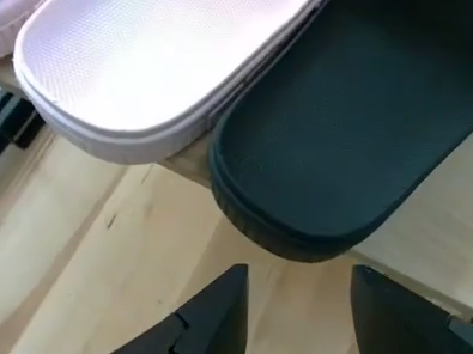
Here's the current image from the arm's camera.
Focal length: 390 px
### up/down in my cam frame to face the shelved black slide located at (x=389, y=130)
up

### would 0.025 m of forward travel leave the gripper short of the shelved black slide located at (x=389, y=130)
Yes or no?
yes

### What's the horizontal offset of the shelved black slide located at (x=389, y=130) from the tool tip in this view?
0.036 m to the right

